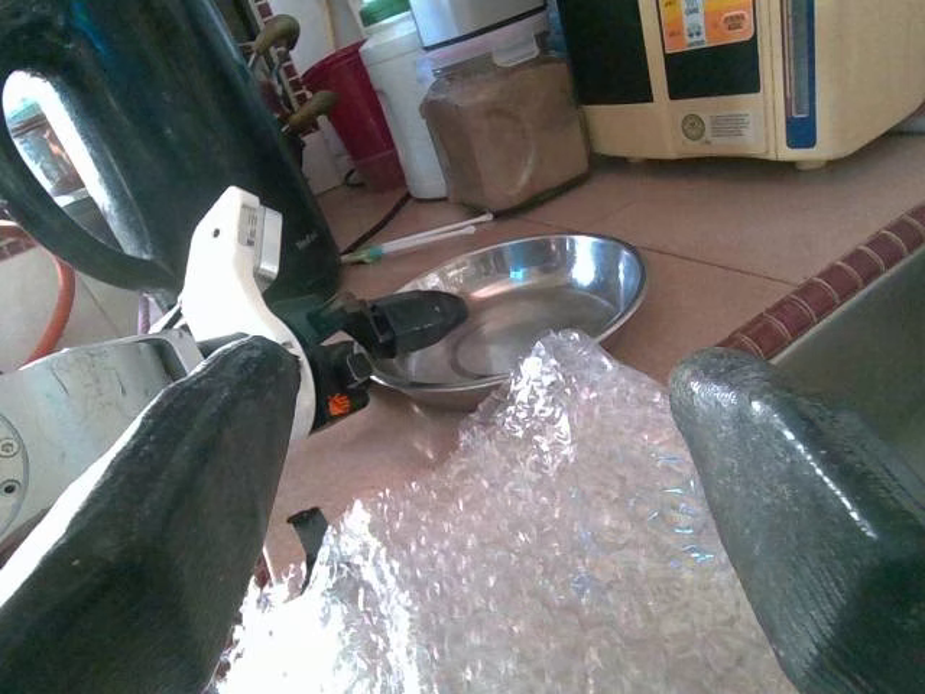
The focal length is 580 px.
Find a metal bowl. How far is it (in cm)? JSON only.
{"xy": [528, 288], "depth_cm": 36.5}
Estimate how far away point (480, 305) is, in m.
0.37
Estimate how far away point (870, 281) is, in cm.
29.6
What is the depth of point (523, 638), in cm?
13.0
